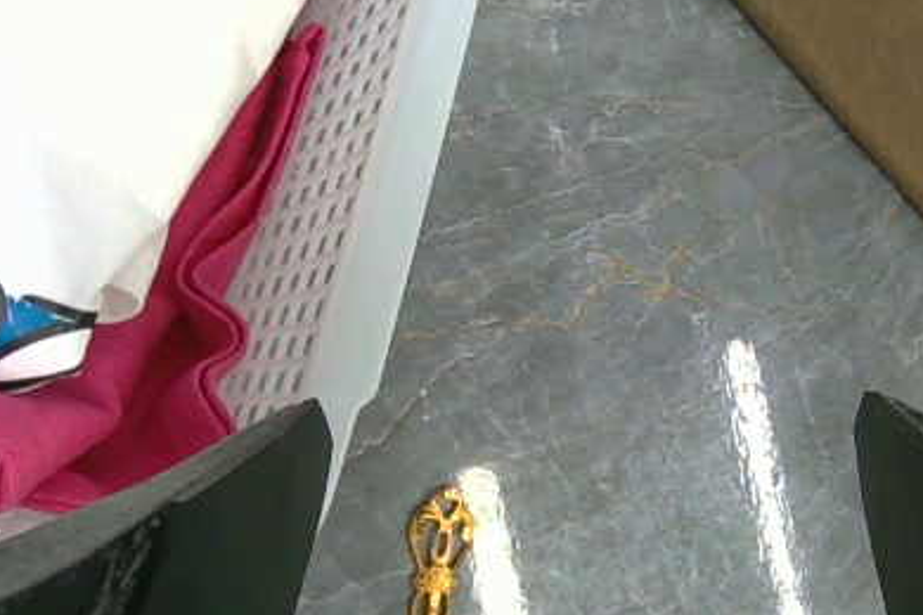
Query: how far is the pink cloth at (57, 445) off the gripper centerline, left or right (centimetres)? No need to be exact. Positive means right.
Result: -14
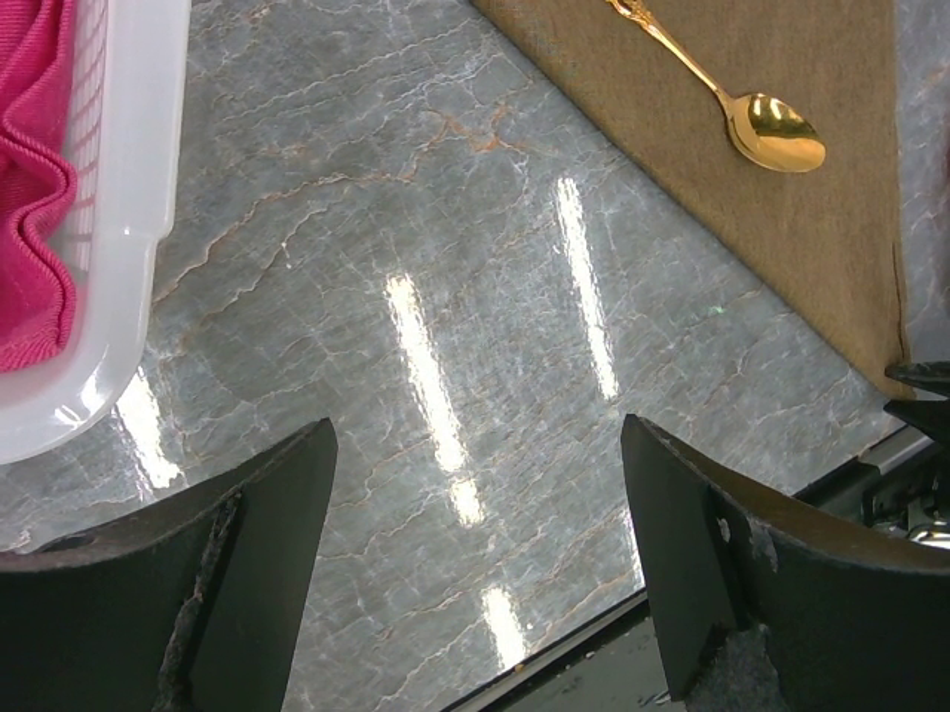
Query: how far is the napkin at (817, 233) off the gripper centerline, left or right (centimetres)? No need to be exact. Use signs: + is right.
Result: +24
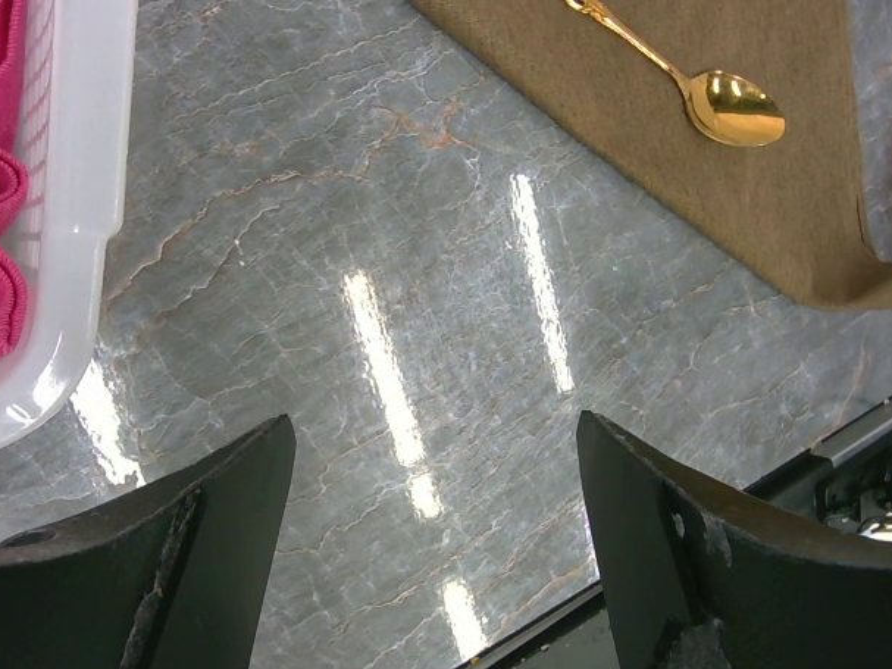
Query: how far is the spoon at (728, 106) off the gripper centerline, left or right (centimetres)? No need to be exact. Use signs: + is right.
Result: +18
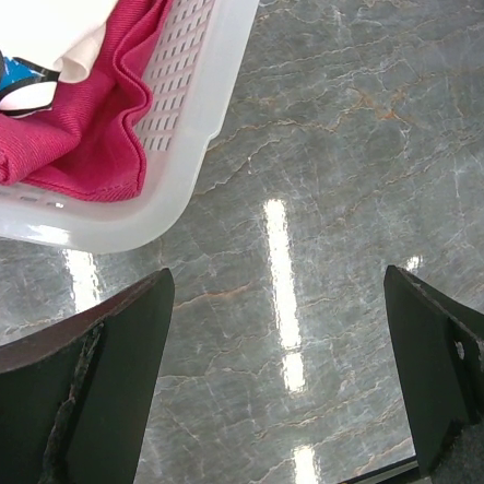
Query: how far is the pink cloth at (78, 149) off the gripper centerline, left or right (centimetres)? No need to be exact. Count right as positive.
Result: -11
